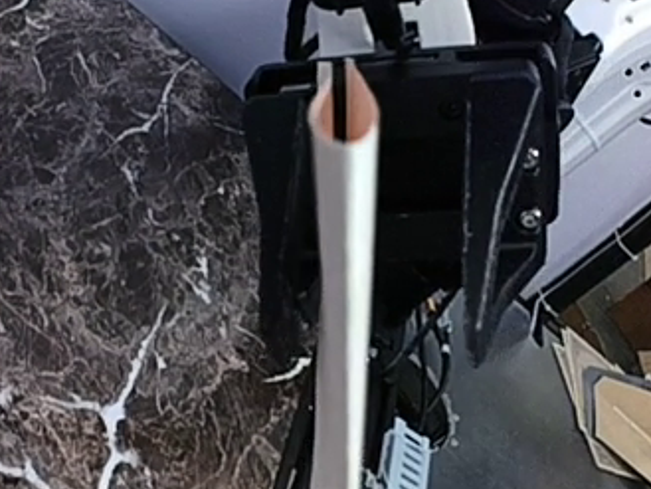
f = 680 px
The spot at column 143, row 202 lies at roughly 500 mm from the camera.
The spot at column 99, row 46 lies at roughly 583 mm from the camera.
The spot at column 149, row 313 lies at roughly 439 mm from the camera.
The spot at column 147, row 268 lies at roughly 464 mm from the camera.
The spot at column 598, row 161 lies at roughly 741 mm from the camera.
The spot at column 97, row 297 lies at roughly 416 mm from the camera.
